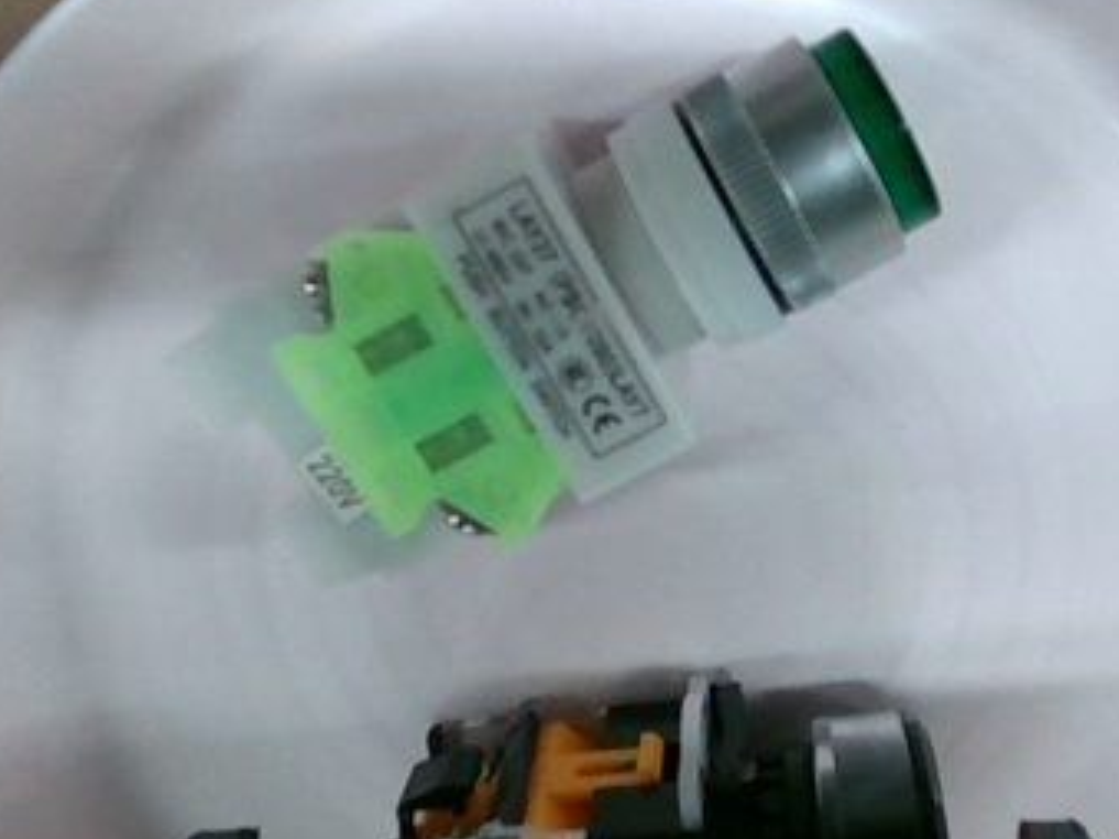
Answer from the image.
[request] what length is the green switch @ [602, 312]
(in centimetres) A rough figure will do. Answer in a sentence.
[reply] The longest visible dimension of the green switch @ [602, 312] is 7 cm.
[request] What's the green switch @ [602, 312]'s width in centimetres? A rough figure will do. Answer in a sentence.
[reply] The green switch @ [602, 312] has a width of 4 cm.
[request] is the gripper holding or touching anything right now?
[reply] no, nothing
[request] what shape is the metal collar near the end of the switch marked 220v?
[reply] it's a cylinder, like a short round tube.
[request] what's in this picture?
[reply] two push button switches lie on a whitish surface, one with a bright green body and the other black and orange, partly cut off at the bottom.
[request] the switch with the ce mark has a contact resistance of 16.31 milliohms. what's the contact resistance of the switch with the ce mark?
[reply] 16.31 milliohms
